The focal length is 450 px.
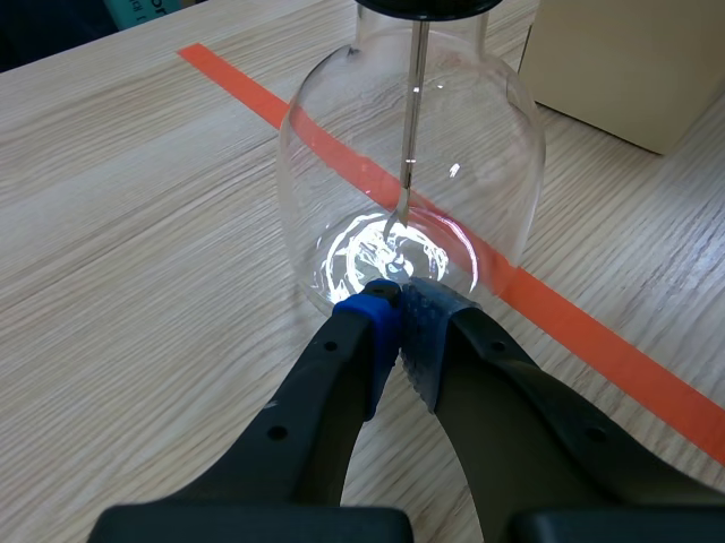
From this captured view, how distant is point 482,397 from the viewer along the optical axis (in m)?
0.091

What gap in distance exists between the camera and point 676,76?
0.701 feet

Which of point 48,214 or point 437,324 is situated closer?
point 437,324

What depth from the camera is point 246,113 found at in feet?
0.899

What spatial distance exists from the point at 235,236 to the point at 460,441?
0.152 metres

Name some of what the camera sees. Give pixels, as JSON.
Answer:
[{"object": "flask", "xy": [340, 147]}]

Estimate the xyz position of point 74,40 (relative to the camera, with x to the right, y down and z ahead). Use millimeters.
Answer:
(-231, -191, 348)

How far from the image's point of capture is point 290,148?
141 millimetres

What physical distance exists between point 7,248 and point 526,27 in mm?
363

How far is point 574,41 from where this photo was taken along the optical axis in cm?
23.5

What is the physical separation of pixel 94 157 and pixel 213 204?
0.087m

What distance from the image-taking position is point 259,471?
0.061m

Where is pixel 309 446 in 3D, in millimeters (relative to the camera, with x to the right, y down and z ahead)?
(-8, 25, 66)

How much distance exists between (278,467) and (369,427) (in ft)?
0.336

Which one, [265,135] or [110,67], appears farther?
[110,67]

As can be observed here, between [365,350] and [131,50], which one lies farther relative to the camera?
[131,50]

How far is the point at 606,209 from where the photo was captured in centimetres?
22.0

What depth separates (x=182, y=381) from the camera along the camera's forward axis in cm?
17.2
